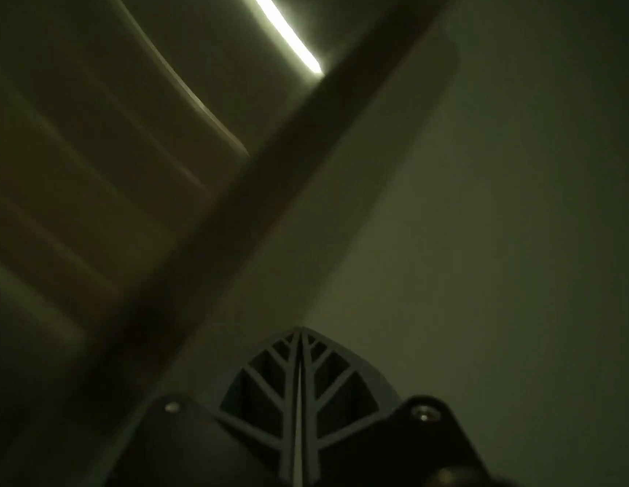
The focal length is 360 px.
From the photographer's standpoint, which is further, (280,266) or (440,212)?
(440,212)

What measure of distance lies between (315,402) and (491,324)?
0.15 m

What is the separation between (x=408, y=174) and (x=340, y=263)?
0.220 ft

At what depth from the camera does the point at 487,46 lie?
0.25 meters

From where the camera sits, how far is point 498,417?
184 millimetres

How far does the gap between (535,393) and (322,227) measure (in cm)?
16.3

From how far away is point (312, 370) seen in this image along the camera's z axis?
100mm

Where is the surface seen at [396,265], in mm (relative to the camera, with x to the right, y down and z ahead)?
(42, 11, 179)

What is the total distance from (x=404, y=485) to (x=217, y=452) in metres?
0.03

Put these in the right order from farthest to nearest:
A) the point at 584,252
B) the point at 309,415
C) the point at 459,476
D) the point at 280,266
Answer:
the point at 584,252 > the point at 280,266 > the point at 309,415 > the point at 459,476

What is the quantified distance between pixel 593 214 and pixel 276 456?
29.8 cm

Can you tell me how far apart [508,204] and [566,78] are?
17.2cm

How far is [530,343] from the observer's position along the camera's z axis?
20.3 cm

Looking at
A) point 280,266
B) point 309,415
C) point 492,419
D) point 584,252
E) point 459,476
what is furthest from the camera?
point 584,252

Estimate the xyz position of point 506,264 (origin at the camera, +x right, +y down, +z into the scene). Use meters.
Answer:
(0.115, 0.013, 0.208)

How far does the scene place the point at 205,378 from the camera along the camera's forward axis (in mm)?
140

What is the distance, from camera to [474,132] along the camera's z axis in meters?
0.22

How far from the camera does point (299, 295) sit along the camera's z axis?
0.16 m

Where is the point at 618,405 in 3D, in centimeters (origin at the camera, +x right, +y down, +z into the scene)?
(21.4, 11.4, 21.3)

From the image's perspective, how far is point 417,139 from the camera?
0.20m

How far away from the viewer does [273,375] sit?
0.338ft

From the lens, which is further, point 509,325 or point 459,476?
point 509,325

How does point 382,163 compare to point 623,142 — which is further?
point 623,142
